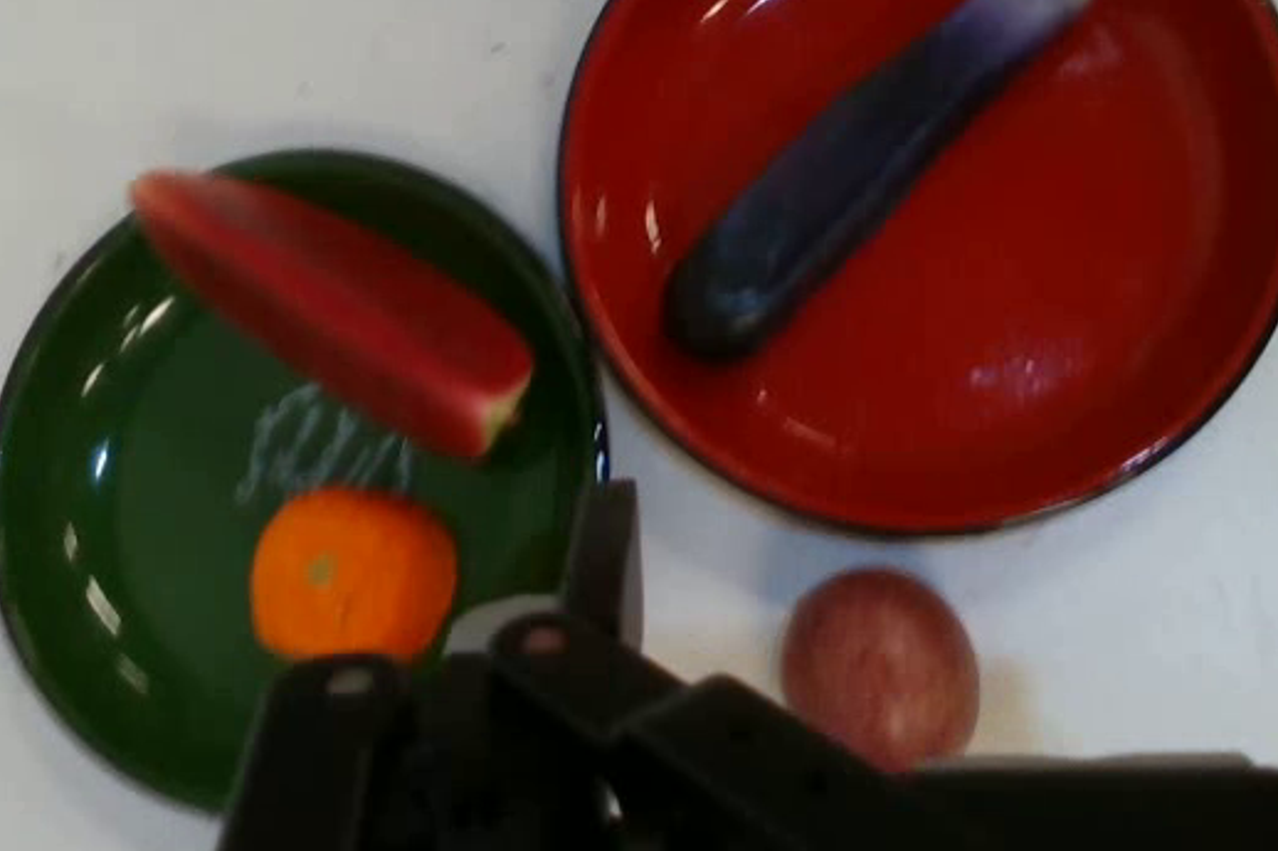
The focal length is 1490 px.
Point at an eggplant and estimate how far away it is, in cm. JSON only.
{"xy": [874, 149], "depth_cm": 49.5}
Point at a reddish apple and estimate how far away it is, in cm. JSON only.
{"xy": [884, 664], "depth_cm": 44.0}
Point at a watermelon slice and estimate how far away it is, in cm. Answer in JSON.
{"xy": [334, 307], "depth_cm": 46.6}
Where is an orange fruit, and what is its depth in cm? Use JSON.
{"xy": [349, 573], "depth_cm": 46.9}
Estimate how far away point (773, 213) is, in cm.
48.9
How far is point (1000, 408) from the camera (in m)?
0.499
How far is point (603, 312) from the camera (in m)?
0.500
